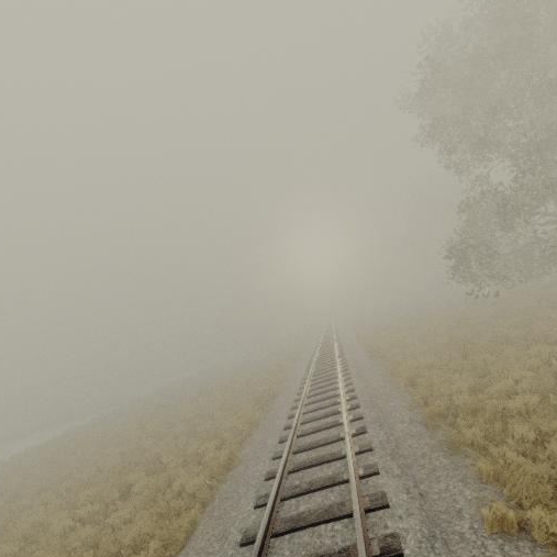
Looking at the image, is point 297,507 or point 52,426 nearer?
point 297,507

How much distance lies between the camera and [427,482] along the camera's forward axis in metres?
5.84

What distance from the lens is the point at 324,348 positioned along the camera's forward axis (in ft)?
94.7

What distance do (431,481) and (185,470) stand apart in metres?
8.28

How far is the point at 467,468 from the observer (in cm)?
599

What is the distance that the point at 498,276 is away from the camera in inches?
746

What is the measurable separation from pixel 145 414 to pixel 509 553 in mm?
27797

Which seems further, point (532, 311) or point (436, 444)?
point (532, 311)

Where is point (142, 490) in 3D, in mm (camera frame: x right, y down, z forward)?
(-4145, 6501, 10627)

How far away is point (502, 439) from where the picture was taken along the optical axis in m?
7.11

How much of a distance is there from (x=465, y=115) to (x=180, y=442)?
1965 centimetres

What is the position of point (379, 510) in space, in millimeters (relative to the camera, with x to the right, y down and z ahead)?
(1575, 3597, 5290)

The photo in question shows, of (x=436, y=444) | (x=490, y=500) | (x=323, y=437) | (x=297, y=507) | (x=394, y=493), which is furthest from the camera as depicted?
(x=323, y=437)

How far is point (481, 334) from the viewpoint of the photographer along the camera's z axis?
15840 millimetres

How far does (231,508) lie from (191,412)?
1610cm

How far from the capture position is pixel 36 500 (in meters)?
12.9

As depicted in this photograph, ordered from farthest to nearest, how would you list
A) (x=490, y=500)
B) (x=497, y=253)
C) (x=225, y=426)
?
(x=497, y=253) > (x=225, y=426) > (x=490, y=500)

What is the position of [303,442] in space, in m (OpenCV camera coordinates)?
(0.70, 4.42, 9.29)

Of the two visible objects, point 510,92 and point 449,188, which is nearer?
point 510,92

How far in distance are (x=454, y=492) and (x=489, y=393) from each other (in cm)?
484

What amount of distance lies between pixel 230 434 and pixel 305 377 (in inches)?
240

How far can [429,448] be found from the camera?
6996mm
